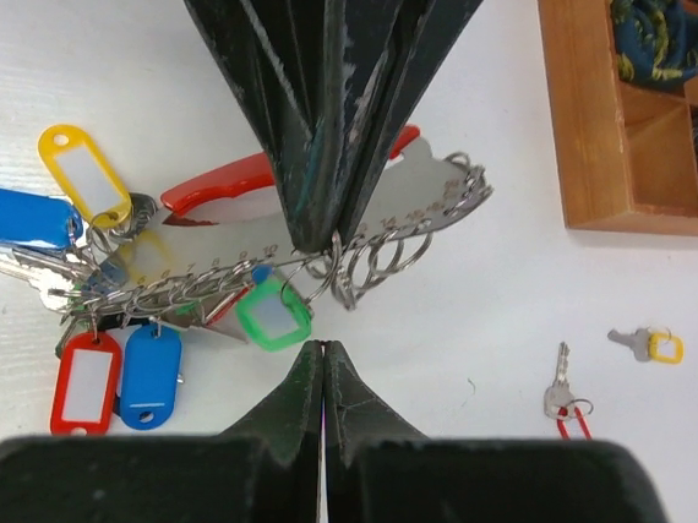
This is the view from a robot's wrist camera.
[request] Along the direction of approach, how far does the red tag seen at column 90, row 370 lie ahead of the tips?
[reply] 0.7 in
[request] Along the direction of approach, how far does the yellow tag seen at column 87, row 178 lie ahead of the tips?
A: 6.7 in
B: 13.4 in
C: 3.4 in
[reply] C
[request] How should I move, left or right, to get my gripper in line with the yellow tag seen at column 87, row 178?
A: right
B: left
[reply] B
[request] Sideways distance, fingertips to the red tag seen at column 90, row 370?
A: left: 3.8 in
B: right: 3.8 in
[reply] A
